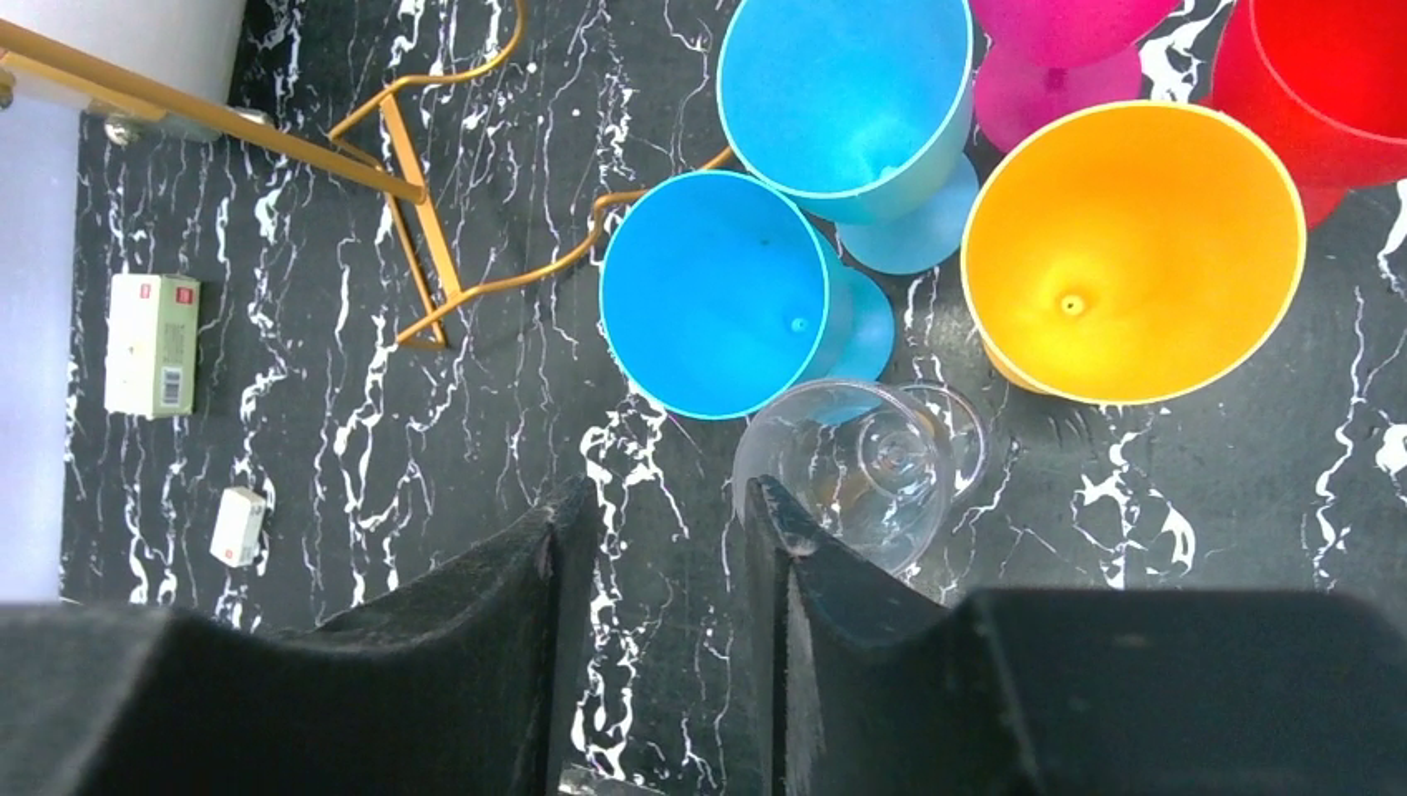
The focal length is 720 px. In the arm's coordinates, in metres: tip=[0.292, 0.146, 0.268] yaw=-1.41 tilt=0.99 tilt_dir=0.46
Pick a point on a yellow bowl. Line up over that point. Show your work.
Yellow bowl: at (1135, 232)
Where the gripper would land: (882, 459)
Offset right in the picture ≈ 0.109 m
Offset up in the picture ≈ 0.085 m
Picture right, in the arm's axes = (cos(yaw), sin(yaw)) = (cos(-1.41), sin(-1.41)) = (0.160, -0.987)
Picture up, in the arm's axes = (-sin(yaw), cos(yaw)) = (0.987, 0.160)
Move = offset right × picture right + offset up × picture up = 0.109 × (0.160, -0.987) + 0.085 × (0.987, 0.160) = (0.101, -0.094) m
Target = tip + move = (0.292, 0.146) + (0.101, -0.094) = (0.393, 0.052) m
Distance to move = √(0.101² + (-0.094)²) = 0.138 m
Already lined up (within 0.02 m)? 0.138 ≥ 0.02, so no
